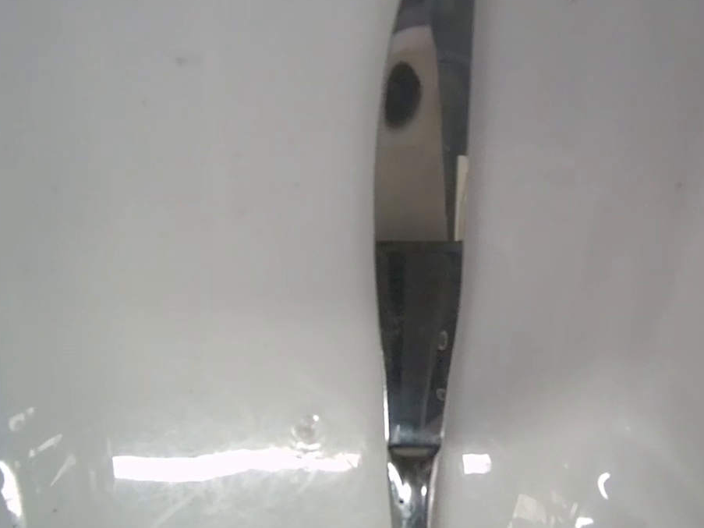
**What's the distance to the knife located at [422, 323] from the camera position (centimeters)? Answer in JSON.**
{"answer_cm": 9.7}

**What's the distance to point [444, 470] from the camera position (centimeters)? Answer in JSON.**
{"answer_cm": 11.1}

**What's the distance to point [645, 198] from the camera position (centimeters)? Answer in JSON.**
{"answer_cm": 9.1}

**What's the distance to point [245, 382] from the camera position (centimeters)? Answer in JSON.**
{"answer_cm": 10.7}

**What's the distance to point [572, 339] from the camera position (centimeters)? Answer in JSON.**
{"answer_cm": 10.0}

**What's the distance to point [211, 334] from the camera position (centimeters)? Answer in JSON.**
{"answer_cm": 10.4}

